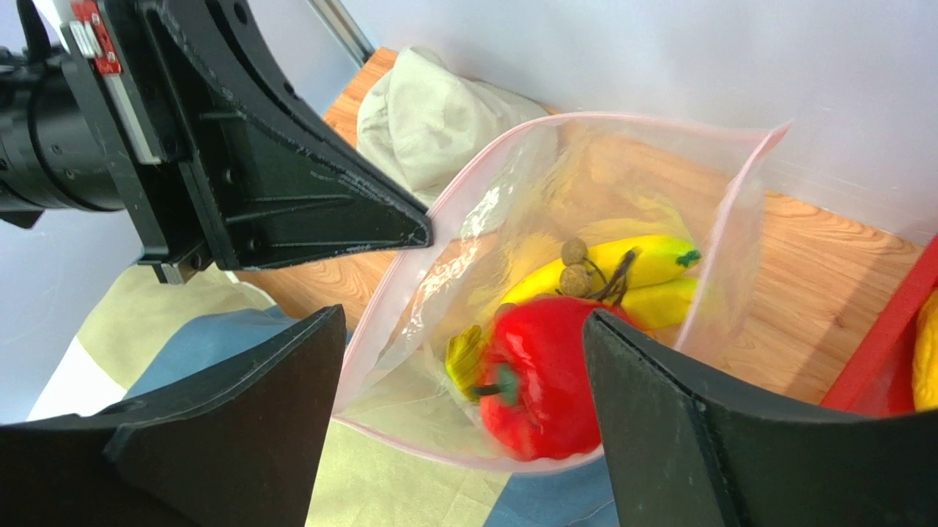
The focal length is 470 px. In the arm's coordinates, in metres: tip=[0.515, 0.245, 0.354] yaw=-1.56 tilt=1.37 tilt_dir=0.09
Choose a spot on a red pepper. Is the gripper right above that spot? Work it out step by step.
Red pepper: at (539, 373)
Going straight down, the gripper lands at: (534, 382)
Gap right in the picture: about 0.003 m
Gap up in the picture: about 0.004 m
Picture right, in the arm's axes = (cos(yaw), sin(yaw)) = (cos(-1.56), sin(-1.56)) = (0.011, -1.000)
Picture up, in the arm's axes = (-sin(yaw), cos(yaw)) = (1.000, 0.011)
Move = gap right * picture right + gap up * picture up = 0.003 * (0.011, -1.000) + 0.004 * (1.000, 0.011) = (0.004, -0.003) m
New position = tip + move = (0.515, 0.245) + (0.004, -0.003) = (0.519, 0.242) m
Distance to move = sqrt(0.004^2 + (-0.003)^2) = 0.005 m
Lined up (within 0.02 m)? 0.005 < 0.02, so yes
